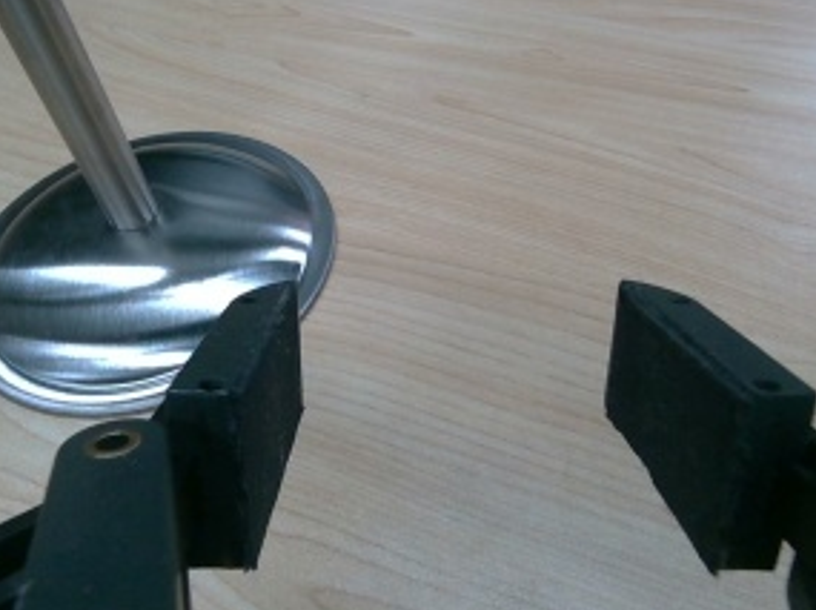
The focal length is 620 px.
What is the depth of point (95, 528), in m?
0.06
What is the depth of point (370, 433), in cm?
19.6
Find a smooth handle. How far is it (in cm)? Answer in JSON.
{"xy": [55, 70], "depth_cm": 18.4}
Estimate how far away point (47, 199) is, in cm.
26.0
